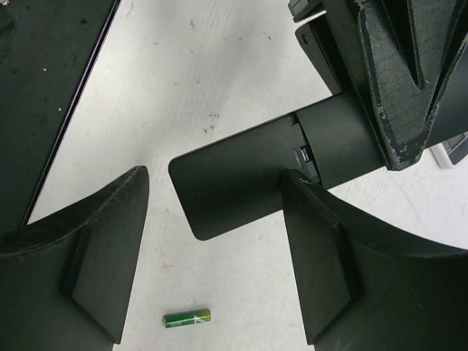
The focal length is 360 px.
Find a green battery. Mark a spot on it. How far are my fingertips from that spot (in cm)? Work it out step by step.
Where the fingertips would meet: at (213, 177), depth ≈ 14.9 cm
Green battery: at (197, 317), depth ≈ 33.0 cm
Forward = object depth - fingertip depth = 33.0 - 14.9 = 18.1 cm
Right of the fingertips ≈ -1.9 cm
Down from the fingertips ≈ 15.3 cm
Straight-line distance = √(forward² + right² + down²) = √(18.1² + (-1.9)² + 15.3²) = 23.8 cm
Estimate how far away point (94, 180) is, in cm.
30.9
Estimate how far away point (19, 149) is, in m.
0.29
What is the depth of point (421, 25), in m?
0.14
